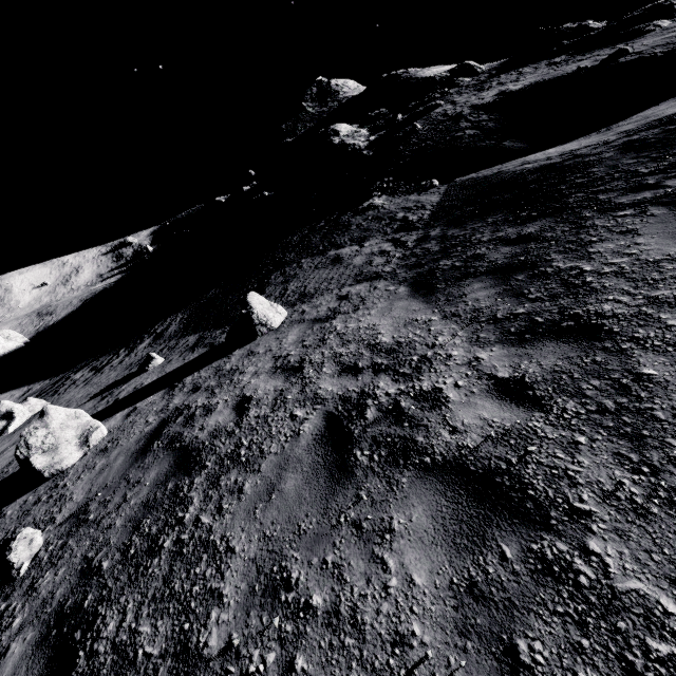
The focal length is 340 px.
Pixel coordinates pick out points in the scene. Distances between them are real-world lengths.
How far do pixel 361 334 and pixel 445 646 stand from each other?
4.55 m

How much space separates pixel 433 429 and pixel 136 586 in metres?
3.30

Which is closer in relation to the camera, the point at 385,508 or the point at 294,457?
the point at 385,508

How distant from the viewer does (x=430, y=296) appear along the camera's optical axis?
6309mm

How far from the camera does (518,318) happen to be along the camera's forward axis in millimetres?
4359

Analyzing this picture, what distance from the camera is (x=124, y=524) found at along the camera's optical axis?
428 centimetres

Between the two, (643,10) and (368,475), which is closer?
(368,475)

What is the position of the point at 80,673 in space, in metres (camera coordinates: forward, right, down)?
(2.82, -2.14, 2.79)

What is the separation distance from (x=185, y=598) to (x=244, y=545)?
612 mm

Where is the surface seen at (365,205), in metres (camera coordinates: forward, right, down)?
(16.94, 1.40, -6.64)

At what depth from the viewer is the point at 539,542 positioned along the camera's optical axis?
7.10ft

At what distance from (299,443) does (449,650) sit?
245 centimetres

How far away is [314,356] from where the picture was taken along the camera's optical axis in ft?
20.1

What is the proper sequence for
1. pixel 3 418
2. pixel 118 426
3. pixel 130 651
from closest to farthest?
pixel 130 651 → pixel 118 426 → pixel 3 418

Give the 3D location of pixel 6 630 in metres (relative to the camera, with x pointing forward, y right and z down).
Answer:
(3.66, -3.58, 3.16)

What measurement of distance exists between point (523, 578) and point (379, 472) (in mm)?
1348

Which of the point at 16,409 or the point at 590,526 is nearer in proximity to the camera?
the point at 590,526

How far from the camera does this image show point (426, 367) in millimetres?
4352

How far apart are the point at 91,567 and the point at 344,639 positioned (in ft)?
11.2

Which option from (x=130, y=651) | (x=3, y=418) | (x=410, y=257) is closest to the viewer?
(x=130, y=651)

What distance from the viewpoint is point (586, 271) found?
14.5 ft

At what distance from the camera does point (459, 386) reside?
3.76 m

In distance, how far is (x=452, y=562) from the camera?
228 cm
